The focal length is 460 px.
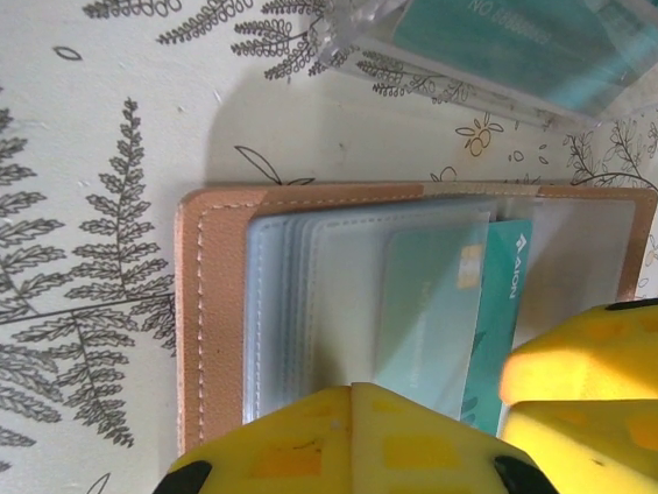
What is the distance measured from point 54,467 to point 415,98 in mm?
103

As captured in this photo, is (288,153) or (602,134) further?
(602,134)

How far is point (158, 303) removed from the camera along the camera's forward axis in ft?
0.271

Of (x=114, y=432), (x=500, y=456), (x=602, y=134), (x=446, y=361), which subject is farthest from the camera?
(x=602, y=134)

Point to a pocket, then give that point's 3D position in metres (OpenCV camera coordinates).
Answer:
(422,300), at (0.021, 0.012, 0.102)

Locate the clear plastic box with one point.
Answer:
(515,32)

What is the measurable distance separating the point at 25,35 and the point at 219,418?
0.228 ft

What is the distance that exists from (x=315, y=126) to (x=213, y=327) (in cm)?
4.4

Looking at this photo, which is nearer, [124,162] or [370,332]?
[124,162]

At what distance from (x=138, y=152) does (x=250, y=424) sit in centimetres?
4.8

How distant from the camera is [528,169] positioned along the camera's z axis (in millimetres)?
137

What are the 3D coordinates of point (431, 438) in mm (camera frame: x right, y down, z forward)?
(16, 30, 70)

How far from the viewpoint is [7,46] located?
0.203ft

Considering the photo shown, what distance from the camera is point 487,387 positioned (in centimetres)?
12.7

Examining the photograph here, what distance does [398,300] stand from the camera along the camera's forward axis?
0.098 meters

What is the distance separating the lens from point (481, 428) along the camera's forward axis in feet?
0.424

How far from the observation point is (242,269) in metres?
0.082

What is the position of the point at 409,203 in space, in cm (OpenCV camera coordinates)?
(1.8, -1.0, 10.2)

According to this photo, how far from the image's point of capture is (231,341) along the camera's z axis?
84 millimetres
